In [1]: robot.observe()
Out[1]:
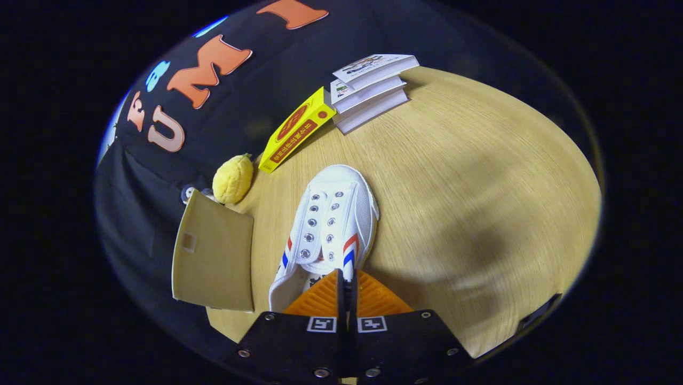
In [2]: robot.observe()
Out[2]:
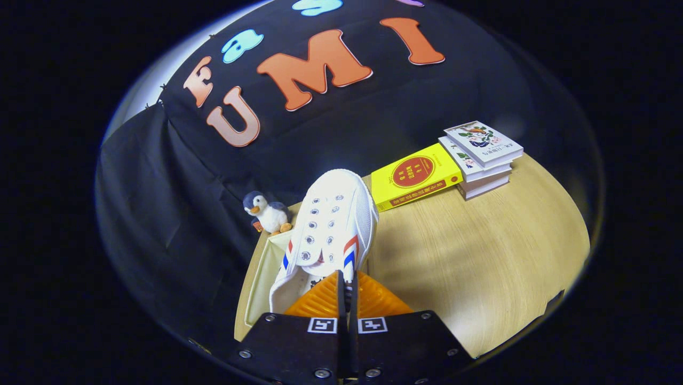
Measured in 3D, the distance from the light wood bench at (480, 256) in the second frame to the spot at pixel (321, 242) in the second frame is 32 cm.
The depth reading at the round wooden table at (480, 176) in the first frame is 14 cm.
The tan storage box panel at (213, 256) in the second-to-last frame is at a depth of 23 cm.
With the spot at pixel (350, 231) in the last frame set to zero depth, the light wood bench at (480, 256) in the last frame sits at 11 cm.
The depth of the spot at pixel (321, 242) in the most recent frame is 15 cm.
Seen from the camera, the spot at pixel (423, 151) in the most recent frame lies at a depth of 51 cm.
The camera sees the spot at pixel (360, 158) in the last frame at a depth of 74 cm.
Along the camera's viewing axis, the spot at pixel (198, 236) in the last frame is 74 cm out.
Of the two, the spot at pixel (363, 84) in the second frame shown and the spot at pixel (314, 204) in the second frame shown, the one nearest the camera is the spot at pixel (314, 204) in the second frame shown.
